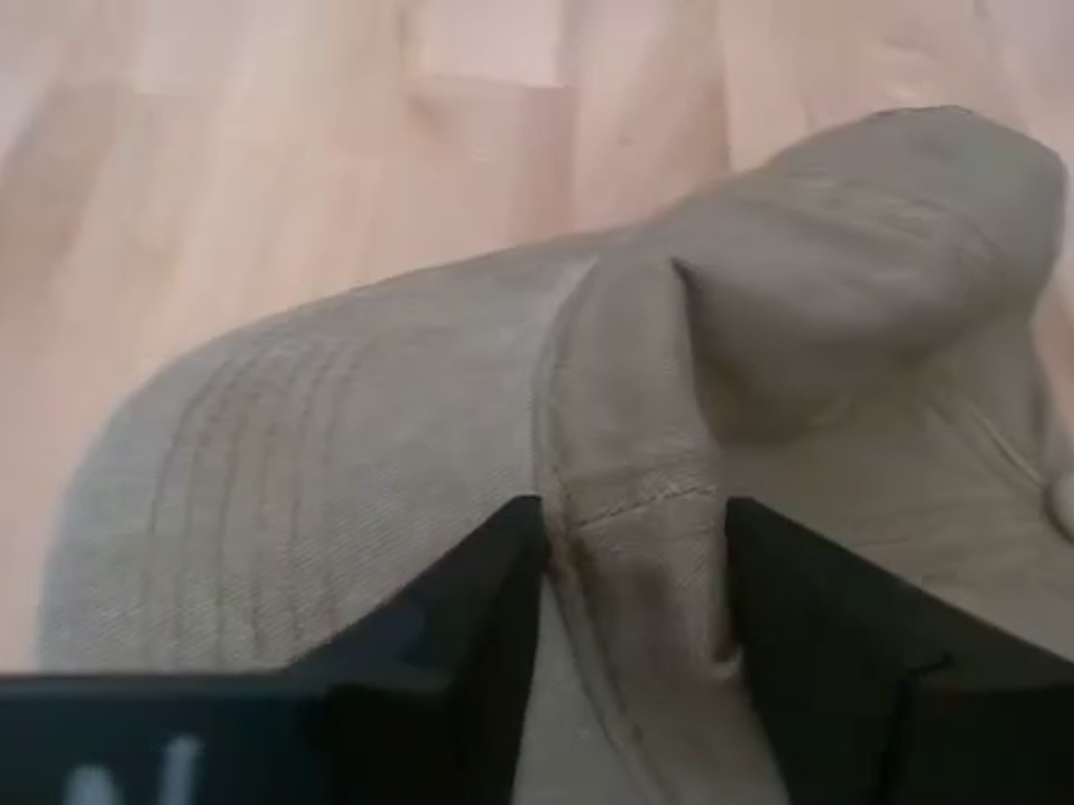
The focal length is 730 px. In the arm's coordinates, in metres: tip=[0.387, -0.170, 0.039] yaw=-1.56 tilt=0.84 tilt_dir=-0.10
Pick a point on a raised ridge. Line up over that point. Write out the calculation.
Raised ridge: at (620, 504)
Where the gripper would land: (636, 535)
Gap right in the picture ≈ -0.005 m
Gap up in the picture ≈ -0.001 m
Picture right, in the arm's axes = (cos(yaw), sin(yaw)) = (cos(-1.56), sin(-1.56)) = (0.011, -1.000)
Picture up, in the arm's axes = (-sin(yaw), cos(yaw)) = (1.000, 0.011)
Move = gap right * picture right + gap up * picture up = -0.005 * (0.011, -1.000) + (-0.001) * (1.000, 0.011) = (-0.001, 0.005) m
Target = tip + move = (0.387, -0.170) + (-0.001, 0.005) = (0.386, -0.165) m
Distance to move = sqrt((-0.001)^2 + 0.005^2) = 0.005 m
Already lined up (within 0.02 m)? 0.005 < 0.02, so yes
